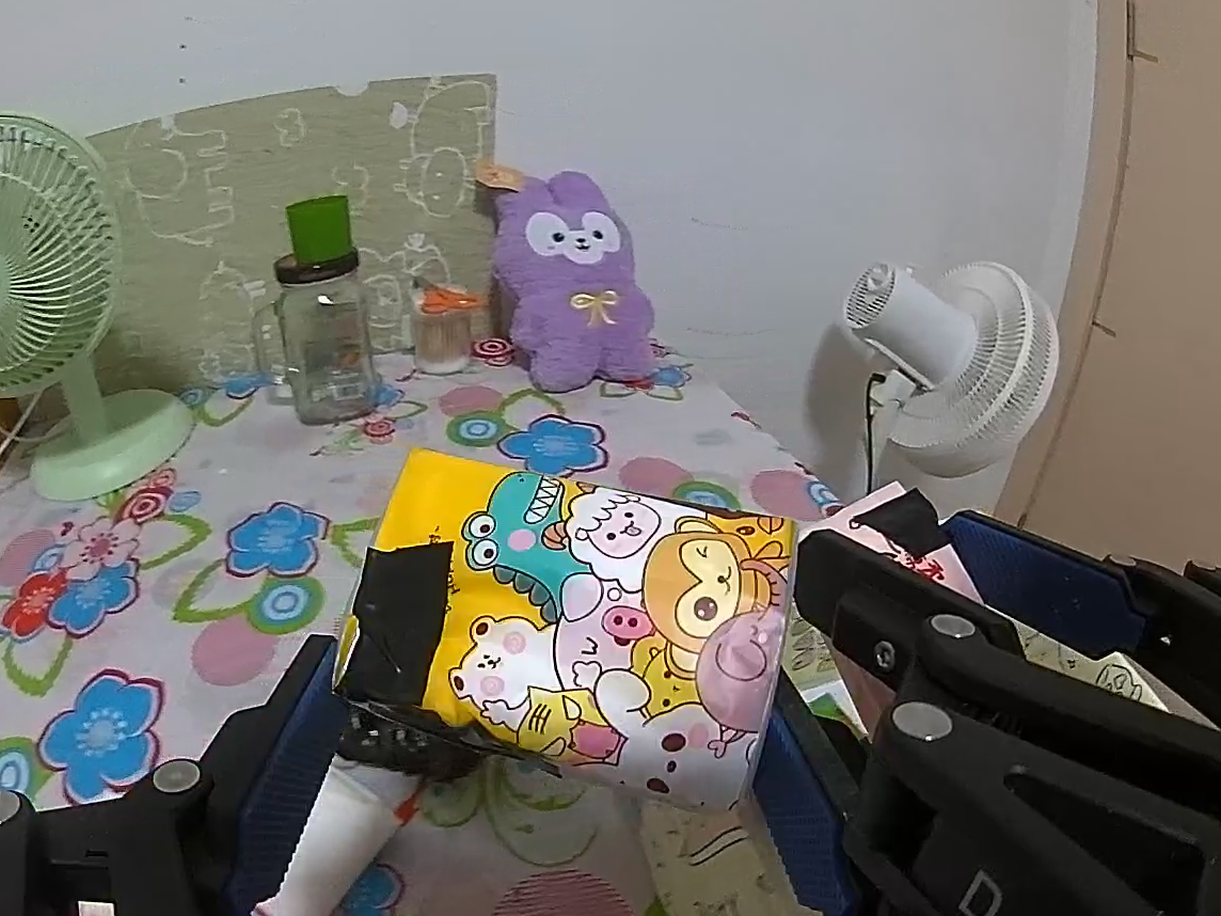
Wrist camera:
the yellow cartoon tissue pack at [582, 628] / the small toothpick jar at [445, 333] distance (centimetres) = 53
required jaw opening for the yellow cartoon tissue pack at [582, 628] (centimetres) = 5
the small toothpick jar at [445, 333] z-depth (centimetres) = 60
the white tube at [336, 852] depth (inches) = 9
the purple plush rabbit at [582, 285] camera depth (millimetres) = 568
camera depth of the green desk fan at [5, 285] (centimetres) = 32
